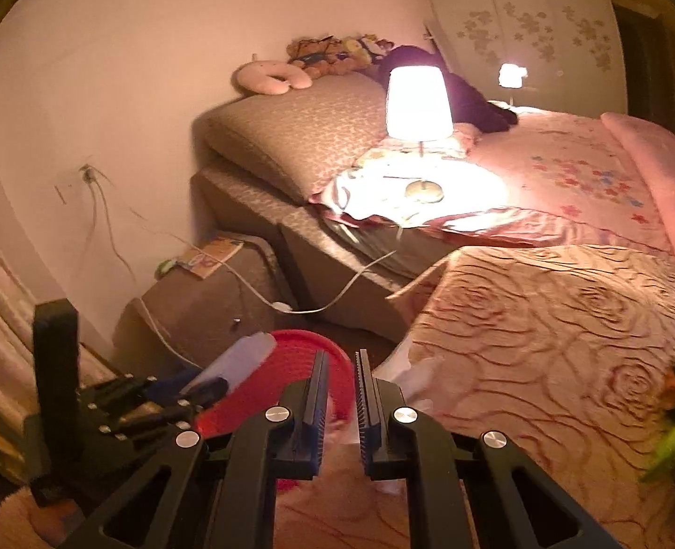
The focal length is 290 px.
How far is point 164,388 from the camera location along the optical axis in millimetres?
193

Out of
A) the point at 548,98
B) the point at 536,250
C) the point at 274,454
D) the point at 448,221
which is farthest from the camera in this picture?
the point at 548,98

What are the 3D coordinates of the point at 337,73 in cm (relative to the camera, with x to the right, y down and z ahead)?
(-0.3, -102.4, 121.3)

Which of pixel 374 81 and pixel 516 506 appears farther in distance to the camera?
pixel 374 81

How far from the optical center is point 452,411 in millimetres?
178

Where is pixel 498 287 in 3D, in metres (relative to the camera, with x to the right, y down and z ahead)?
(0.156, 0.011, 0.250)

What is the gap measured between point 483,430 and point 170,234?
1.124m

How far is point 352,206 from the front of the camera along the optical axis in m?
0.826

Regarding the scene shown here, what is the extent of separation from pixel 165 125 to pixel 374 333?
1.073m

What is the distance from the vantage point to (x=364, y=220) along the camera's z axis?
779 mm

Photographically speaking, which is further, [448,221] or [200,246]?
[200,246]

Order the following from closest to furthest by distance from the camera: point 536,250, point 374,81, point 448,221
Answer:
1. point 536,250
2. point 448,221
3. point 374,81

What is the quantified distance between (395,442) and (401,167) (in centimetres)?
96.6

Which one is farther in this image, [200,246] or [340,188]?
[200,246]

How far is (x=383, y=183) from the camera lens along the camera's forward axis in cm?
87.3

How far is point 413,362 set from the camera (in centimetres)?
21.7

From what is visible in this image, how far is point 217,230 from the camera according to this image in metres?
1.074

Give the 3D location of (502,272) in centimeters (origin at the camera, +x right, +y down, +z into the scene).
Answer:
(16.9, -0.4, 26.3)

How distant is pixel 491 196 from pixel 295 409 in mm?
762

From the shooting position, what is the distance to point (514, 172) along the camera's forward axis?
0.752 metres

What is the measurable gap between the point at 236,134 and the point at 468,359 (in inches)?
37.63

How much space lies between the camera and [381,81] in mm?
1272

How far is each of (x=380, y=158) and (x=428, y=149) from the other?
0.614 ft
